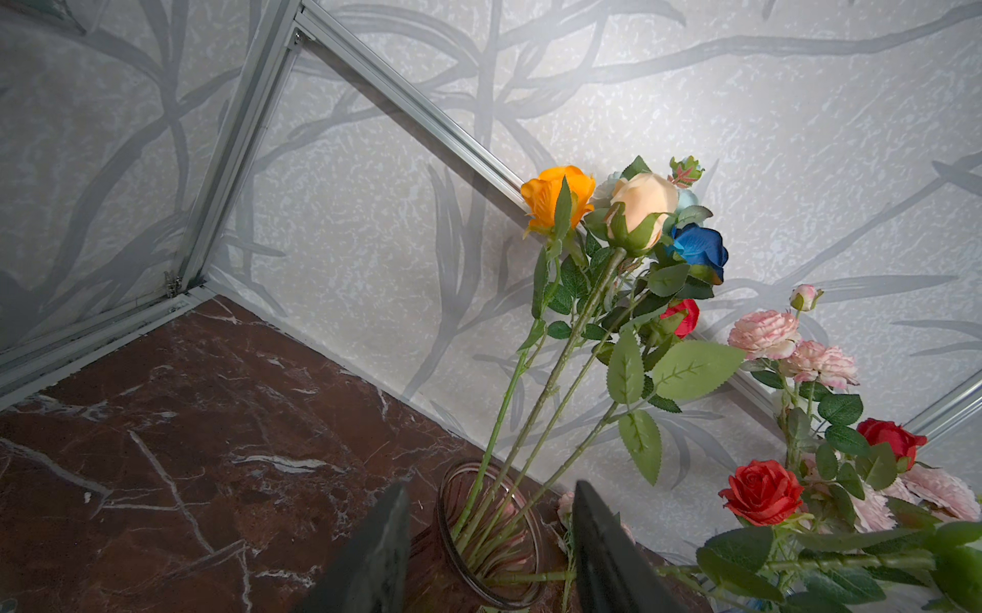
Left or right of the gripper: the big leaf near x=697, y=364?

right

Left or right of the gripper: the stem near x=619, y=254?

right

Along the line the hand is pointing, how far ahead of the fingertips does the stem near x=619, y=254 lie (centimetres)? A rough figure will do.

approximately 19cm

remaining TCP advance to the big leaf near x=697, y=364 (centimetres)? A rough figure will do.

approximately 16cm

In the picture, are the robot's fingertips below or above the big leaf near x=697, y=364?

below

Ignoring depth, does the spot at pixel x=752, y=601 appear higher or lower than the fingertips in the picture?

lower

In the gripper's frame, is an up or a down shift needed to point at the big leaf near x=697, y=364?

down

